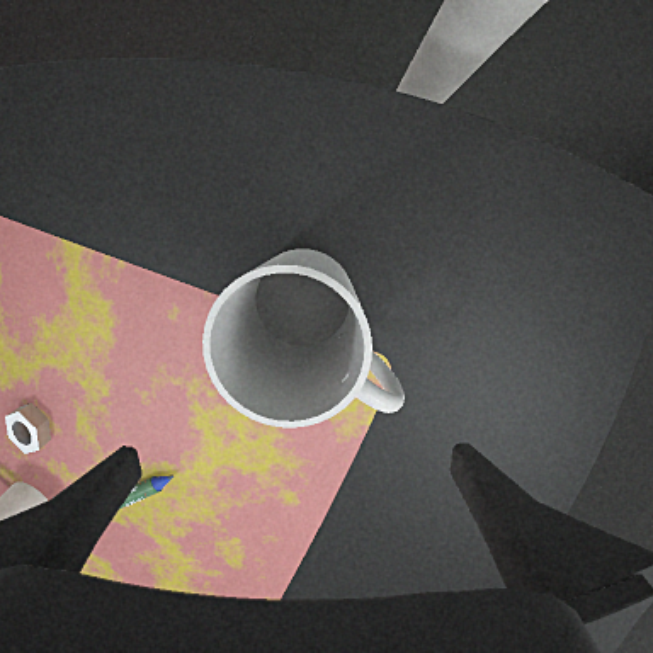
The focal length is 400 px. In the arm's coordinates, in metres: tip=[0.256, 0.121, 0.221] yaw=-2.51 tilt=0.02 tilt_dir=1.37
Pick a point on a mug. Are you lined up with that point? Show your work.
Mug: at (293, 344)
Going straight down, the gripper lands at: (311, 329)
Offset right in the picture ≈ -0.013 m
Offset up in the picture ≈ -0.011 m
Picture right, in the arm's axes = (cos(yaw), sin(yaw)) = (cos(-2.51), sin(-2.51)) = (-0.807, -0.590)
Picture up, in the arm's axes = (-sin(yaw), cos(yaw)) = (0.590, -0.807)
Move = offset right × picture right + offset up × picture up = -0.013 × (-0.807, -0.590) + (-0.011) × (0.590, -0.807) = (0.004, 0.017) m
Goal = tip + move = (0.256, 0.121) + (0.004, 0.017) = (0.260, 0.138) m
Distance to move = √(0.004² + 0.017²) = 0.017 m
Lined up (within 0.02 m)? 0.017 < 0.02, so yes
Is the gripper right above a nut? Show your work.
Nut: at (33, 422)
Going straight down, the gripper lands at: (311, 329)
Offset right in the picture ≈ -0.243 m
Offset up in the picture ≈ -0.075 m
Picture right, in the arm's axes = (cos(yaw), sin(yaw)) = (cos(-2.51), sin(-2.51)) = (-0.807, -0.590)
Picture up, in the arm's axes = (-sin(yaw), cos(yaw)) = (0.590, -0.807)
Move = offset right × picture right + offset up × picture up = -0.243 × (-0.807, -0.590) + (-0.075) × (0.590, -0.807) = (0.152, 0.204) m
Goal = tip + move = (0.256, 0.121) + (0.152, 0.204) = (0.408, 0.325) m
Distance to move = √(0.152² + 0.204²) = 0.254 m
Lined up (within 0.02 m)? 0.254 ≥ 0.02, so no
